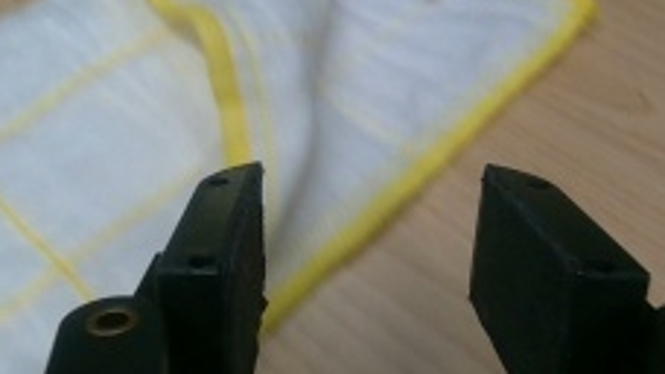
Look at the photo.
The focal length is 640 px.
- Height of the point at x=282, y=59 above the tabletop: 2.2 cm
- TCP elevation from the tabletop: 5.5 cm
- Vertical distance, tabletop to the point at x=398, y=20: 0.0 cm
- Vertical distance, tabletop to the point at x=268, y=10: 2.5 cm
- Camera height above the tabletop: 15.2 cm
